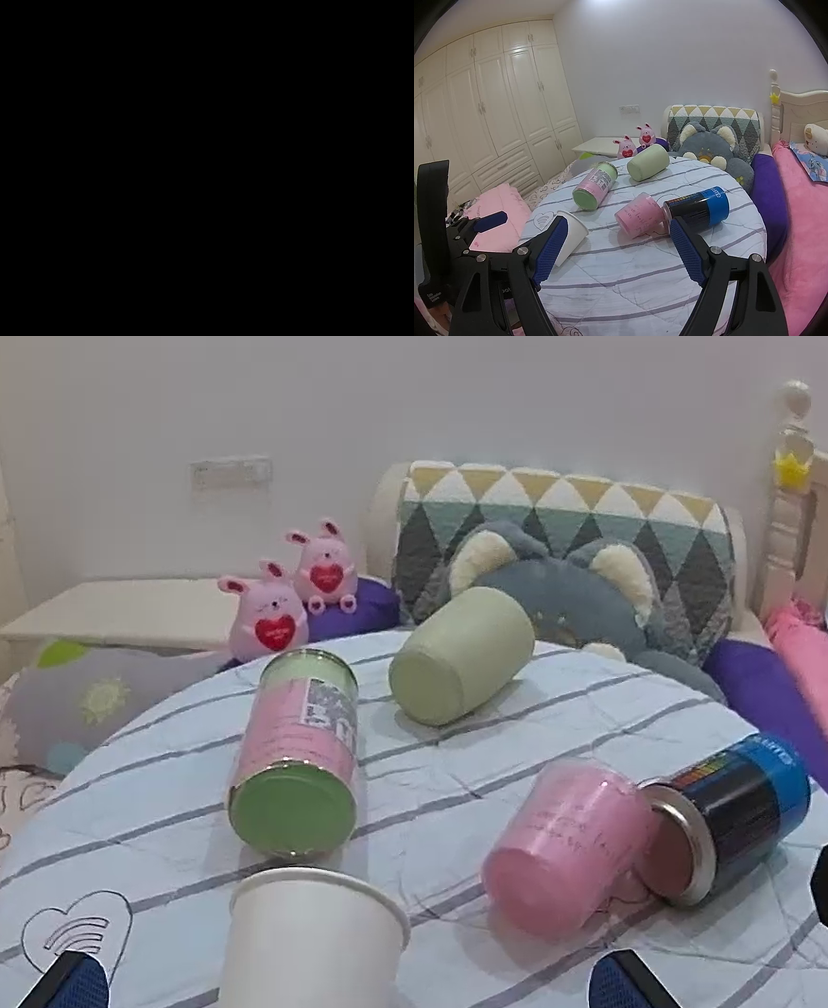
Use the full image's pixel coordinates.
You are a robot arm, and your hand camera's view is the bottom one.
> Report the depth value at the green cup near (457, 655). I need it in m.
0.396
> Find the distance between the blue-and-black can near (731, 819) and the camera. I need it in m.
0.246
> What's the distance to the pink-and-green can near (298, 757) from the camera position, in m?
0.270
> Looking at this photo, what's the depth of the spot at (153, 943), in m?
0.234
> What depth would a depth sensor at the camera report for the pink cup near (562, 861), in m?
0.230
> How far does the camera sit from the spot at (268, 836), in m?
0.280
